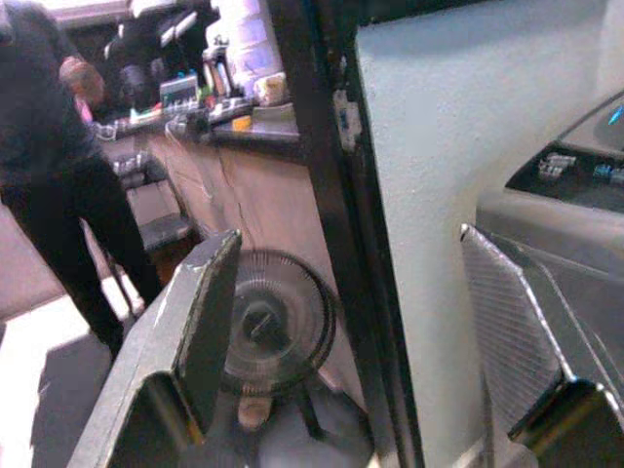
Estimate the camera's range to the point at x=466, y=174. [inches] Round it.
About 23 inches from the camera.
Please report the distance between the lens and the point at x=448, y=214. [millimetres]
It's 600 millimetres away.
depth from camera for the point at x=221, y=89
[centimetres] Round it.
About 174 centimetres.
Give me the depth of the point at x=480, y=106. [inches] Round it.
Somewhere near 23 inches.
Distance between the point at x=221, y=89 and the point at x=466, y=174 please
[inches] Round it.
Estimated: 56 inches.
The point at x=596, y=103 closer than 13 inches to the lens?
No.
